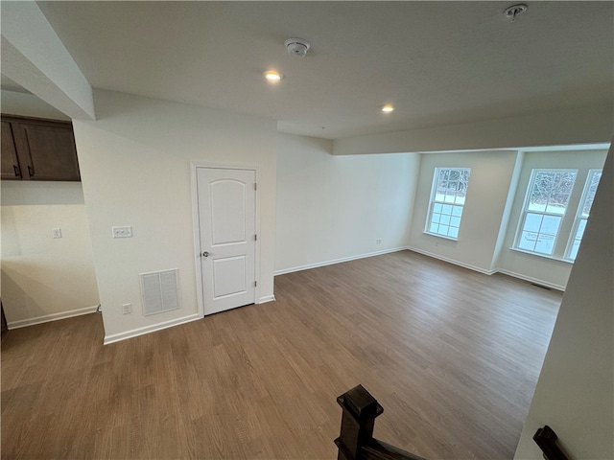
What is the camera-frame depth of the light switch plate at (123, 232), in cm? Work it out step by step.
Edges: (112, 232), (132, 231)
Actual size across the view ~ 21.9 cm
Apparent size = sqrt((132 - 112)**2 + (232 - 231)**2) = 20 px
Focal length ~ 240 px
Depth = focal length * actual size / apparent size = 240 * 21.9 / 20 = 262.8 cm
